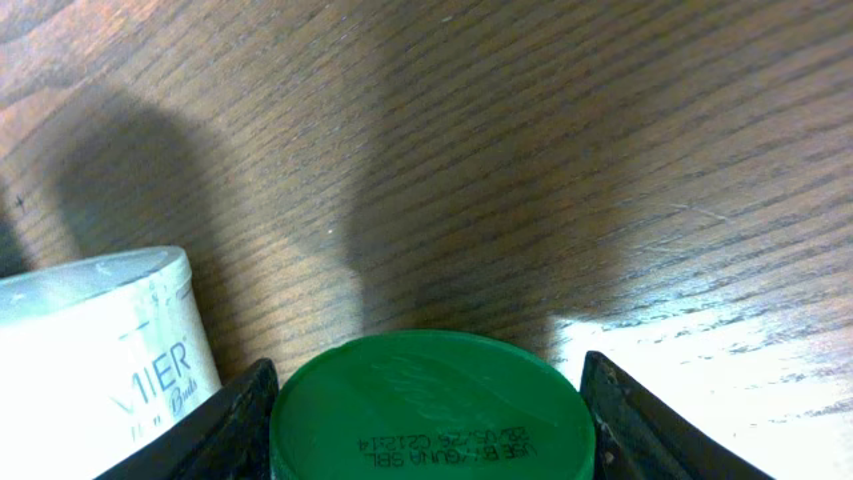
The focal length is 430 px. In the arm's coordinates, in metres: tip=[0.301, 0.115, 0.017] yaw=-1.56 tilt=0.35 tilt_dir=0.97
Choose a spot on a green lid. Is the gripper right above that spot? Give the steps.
Green lid: at (421, 404)
Where the gripper would land: (421, 396)
Error right in the image ≈ 0.003 m
Error up in the image ≈ 0.006 m
Image right, in the arm's axes = (cos(yaw), sin(yaw)) = (cos(-1.56), sin(-1.56)) = (0.011, -1.000)
Image up, in the arm's axes = (-sin(yaw), cos(yaw)) = (1.000, 0.011)
Move = error right × image right + error up × image up = 0.003 × (0.011, -1.000) + 0.006 × (1.000, 0.011) = (0.006, -0.003) m
Target = tip + move = (0.301, 0.115) + (0.006, -0.003) = (0.307, 0.112) m
Distance to move = √(0.006² + (-0.003)²) = 0.007 m
Lined up (within 0.02 m)? 0.007 < 0.02, so yes
